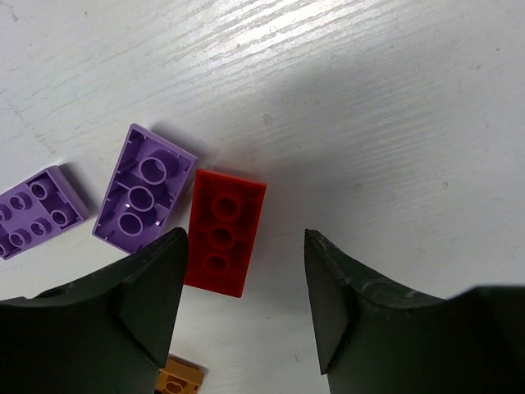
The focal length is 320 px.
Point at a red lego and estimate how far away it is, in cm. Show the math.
Location: (226, 207)
Endpoints: (189, 226), (253, 241)
Size in the image = √((253 - 189)² + (241 - 226)²) = 66 px
Physical size ≈ 3.2 cm
Depth = focal length · physical size / size in the image = 320 · 3.2 / 66 = 15.5 cm
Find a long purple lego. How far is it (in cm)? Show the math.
Location: (41, 208)
Endpoints: (18, 185), (47, 239)
Size in the image = √((47 - 18)² + (239 - 185)²) = 61 px
Physical size ≈ 3.2 cm
Depth = focal length · physical size / size in the image = 320 · 3.2 / 61 = 16.8 cm
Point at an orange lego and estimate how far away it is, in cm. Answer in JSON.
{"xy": [179, 377], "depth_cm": 21.4}
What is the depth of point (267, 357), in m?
0.21
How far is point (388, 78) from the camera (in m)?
0.14
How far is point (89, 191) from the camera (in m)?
0.18
